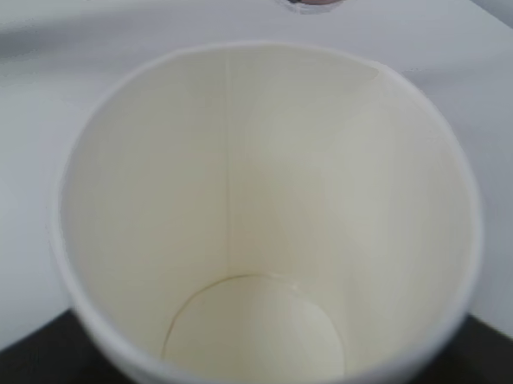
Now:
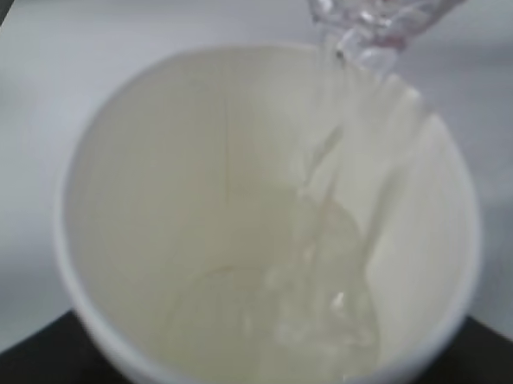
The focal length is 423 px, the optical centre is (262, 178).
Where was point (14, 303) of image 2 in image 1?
out of view
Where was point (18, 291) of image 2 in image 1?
out of view
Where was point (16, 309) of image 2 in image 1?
out of view
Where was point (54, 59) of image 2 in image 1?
out of view
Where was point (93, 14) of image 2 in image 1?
out of view
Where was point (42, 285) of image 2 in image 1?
out of view
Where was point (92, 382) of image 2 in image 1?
on the gripper
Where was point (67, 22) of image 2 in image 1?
out of view
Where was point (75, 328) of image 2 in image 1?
on the gripper
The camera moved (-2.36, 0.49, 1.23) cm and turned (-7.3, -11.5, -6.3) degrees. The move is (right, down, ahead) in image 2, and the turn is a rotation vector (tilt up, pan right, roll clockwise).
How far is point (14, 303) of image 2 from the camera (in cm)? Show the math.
Match in image 1: out of view, so can't triangulate
Depth by eye ≈ 22.2 cm
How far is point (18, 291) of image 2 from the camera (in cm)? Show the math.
Match in image 1: out of view, so can't triangulate
Depth by eye ≈ 22.6 cm
